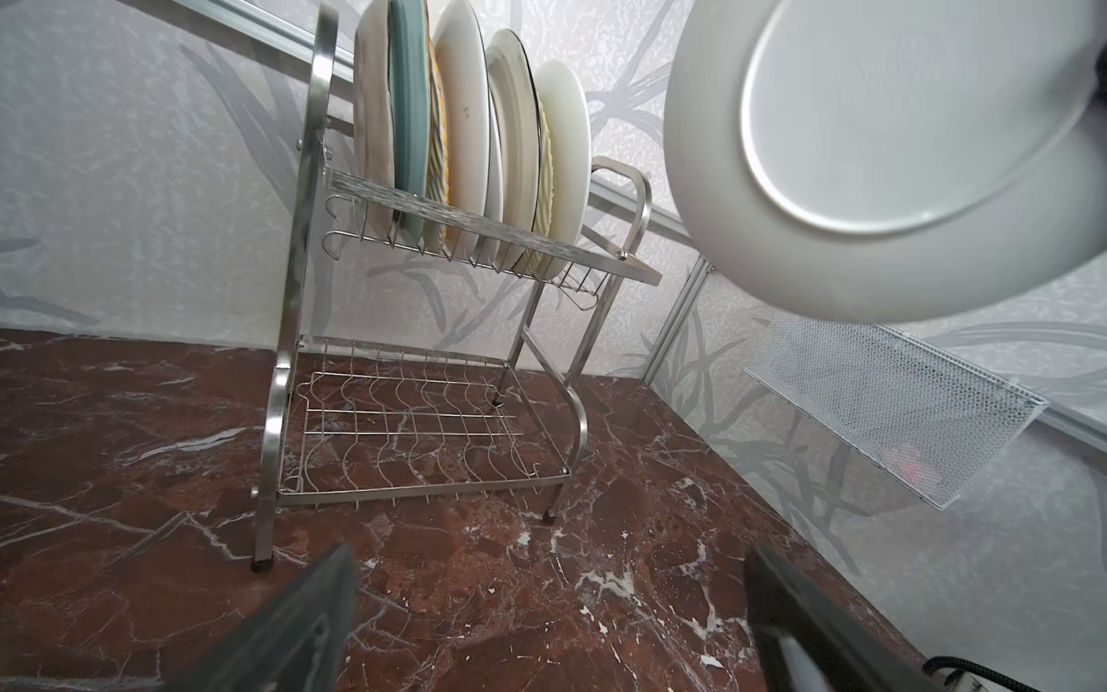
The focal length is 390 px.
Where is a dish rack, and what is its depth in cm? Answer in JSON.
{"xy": [413, 421], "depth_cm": 57.7}
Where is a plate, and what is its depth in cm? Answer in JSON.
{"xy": [459, 44], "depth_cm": 27.5}
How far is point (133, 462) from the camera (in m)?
0.377
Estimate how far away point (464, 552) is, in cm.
43.3
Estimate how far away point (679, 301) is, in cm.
103.7
